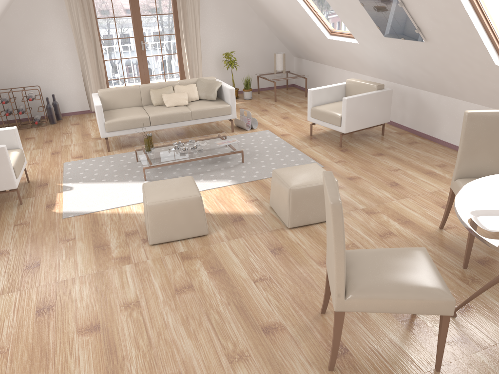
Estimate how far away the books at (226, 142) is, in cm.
529.2
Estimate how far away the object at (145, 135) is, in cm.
499.8
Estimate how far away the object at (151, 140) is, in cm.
515.0
